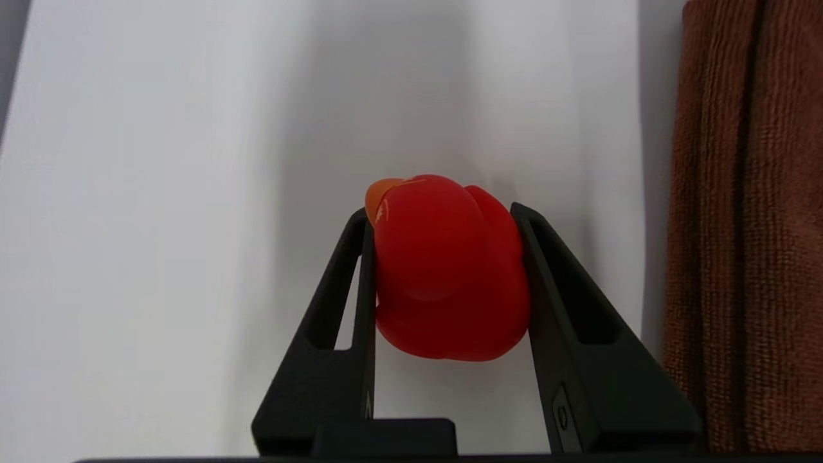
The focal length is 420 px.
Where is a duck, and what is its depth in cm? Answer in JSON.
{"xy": [451, 271], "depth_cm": 9.3}
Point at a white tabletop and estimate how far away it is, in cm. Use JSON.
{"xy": [161, 225], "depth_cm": 15.4}
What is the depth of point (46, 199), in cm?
16.1
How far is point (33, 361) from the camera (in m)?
0.150
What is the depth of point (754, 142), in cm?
10.4
